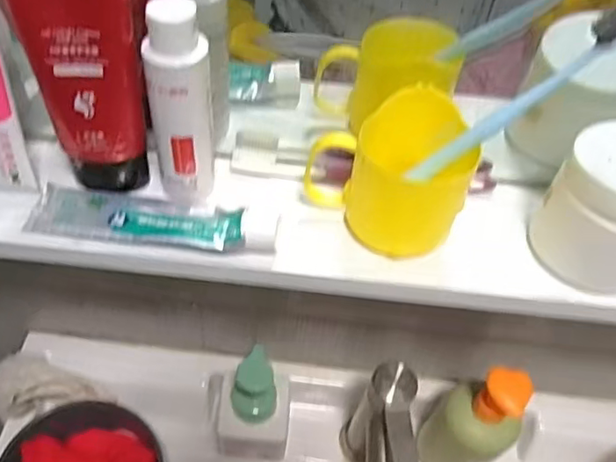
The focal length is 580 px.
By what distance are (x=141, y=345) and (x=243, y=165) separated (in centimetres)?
33.0

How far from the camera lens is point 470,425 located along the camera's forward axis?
22.16 inches

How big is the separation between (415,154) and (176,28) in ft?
0.499

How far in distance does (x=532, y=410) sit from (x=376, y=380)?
0.763 ft

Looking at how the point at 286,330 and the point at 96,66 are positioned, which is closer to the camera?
the point at 96,66

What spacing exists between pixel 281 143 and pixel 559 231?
19.7cm

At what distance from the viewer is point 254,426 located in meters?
0.586

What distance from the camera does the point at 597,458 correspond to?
0.654 m

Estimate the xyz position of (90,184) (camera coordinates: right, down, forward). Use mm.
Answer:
(-154, -33, 402)

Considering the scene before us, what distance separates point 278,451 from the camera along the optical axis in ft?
2.042

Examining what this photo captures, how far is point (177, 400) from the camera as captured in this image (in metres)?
0.645

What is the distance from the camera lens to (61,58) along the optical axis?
325 millimetres

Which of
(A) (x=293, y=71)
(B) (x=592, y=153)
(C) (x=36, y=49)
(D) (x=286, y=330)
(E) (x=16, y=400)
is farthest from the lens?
(D) (x=286, y=330)

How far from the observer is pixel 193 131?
359 mm

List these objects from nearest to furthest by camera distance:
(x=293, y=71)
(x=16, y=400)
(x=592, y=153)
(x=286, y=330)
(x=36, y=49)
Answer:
(x=36, y=49), (x=592, y=153), (x=293, y=71), (x=16, y=400), (x=286, y=330)

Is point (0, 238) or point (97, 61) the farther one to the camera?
point (0, 238)

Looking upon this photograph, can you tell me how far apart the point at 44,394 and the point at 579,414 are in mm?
598

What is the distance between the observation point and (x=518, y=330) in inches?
28.30

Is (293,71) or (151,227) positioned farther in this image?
(293,71)

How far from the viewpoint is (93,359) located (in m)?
0.646

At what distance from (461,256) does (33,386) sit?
1.532ft

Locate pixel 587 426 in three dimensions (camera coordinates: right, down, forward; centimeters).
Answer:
(31.1, 22.1, 66.2)

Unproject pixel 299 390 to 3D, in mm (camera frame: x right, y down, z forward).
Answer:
(-12, 206, 731)
